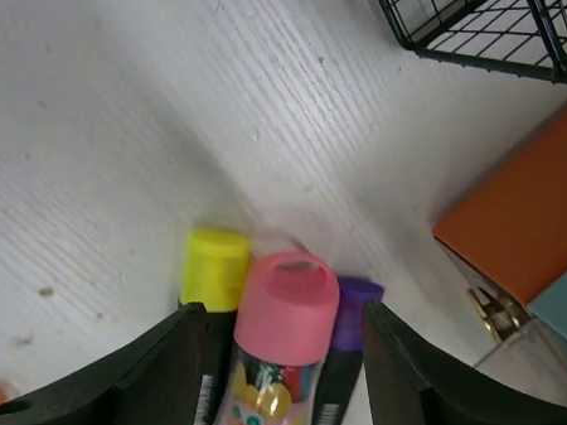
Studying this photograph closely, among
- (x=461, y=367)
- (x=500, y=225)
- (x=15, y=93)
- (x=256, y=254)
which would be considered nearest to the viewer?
(x=461, y=367)

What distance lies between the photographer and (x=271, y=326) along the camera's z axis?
7.88 inches

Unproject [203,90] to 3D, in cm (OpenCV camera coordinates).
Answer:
(-3.1, -4.8, 19.9)

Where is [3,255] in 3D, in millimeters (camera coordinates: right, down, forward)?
(-114, 17, 204)

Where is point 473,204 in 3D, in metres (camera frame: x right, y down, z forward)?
(0.088, -0.003, 0.228)

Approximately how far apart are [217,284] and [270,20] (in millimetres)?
107

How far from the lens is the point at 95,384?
0.085 m

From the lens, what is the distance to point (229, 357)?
0.744 feet

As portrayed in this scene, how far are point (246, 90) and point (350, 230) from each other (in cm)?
8.0

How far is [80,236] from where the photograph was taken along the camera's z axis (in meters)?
0.208

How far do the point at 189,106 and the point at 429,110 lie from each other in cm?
10.4

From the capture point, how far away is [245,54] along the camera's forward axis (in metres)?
0.198

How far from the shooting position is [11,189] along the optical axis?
0.644 ft

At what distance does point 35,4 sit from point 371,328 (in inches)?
6.19

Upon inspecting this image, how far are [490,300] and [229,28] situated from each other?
0.162 m

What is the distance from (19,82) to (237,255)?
0.103 metres

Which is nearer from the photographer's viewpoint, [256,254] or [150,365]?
[150,365]

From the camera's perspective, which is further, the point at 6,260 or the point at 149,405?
the point at 6,260

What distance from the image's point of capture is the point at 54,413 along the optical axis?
6.9 cm

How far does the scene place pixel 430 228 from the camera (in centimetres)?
24.3

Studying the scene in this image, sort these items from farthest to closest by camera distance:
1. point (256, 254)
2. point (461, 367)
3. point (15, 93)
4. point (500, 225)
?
1. point (256, 254)
2. point (500, 225)
3. point (15, 93)
4. point (461, 367)

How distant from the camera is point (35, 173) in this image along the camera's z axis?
0.196 m

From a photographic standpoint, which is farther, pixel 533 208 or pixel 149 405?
pixel 533 208
